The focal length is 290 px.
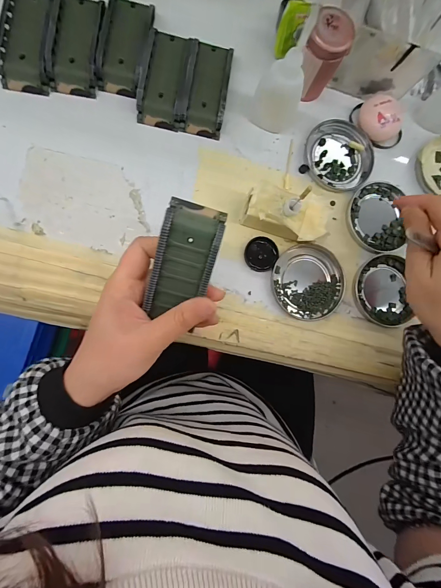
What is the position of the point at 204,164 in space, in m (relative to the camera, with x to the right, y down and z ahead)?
(-0.017, -0.136, 0.302)

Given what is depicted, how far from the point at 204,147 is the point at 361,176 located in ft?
0.597

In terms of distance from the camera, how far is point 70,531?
0.480ft

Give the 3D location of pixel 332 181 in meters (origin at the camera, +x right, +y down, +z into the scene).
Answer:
(0.125, -0.125, 0.323)

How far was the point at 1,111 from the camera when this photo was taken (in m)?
0.282

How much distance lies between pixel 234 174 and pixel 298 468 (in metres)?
0.276

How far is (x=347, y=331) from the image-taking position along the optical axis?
30.9cm

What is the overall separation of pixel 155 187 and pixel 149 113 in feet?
0.246

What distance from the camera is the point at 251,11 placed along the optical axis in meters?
0.325

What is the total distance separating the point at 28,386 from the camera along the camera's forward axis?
0.746 ft

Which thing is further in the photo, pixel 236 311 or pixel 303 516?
pixel 236 311

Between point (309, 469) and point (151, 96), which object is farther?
point (151, 96)

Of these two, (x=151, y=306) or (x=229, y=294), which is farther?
(x=229, y=294)

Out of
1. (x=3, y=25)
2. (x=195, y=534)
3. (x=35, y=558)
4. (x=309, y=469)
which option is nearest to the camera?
(x=35, y=558)

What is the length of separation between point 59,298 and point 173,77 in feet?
0.819

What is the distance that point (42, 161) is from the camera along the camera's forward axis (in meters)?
0.283

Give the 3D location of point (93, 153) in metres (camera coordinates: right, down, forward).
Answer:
(-0.128, -0.142, 0.291)

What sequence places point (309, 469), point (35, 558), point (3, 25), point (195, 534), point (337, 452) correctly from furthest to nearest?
point (337, 452), point (3, 25), point (309, 469), point (195, 534), point (35, 558)

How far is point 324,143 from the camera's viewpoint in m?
0.325

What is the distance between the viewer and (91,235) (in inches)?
11.18

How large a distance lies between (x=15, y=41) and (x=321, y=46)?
0.290m

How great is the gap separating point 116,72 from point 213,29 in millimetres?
120

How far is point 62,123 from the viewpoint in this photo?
0.951ft
